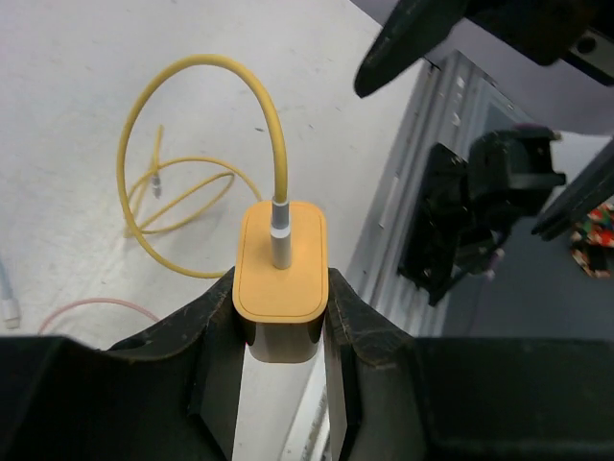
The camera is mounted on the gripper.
How far does the camera sit from the surface at (336,151) in centimetres?
Answer: 43.8
How far does the camera sit from the surface at (372,254) in centimetres?
Answer: 42.0
How far does the camera sit from the surface at (238,445) in centimetres?
Answer: 30.8
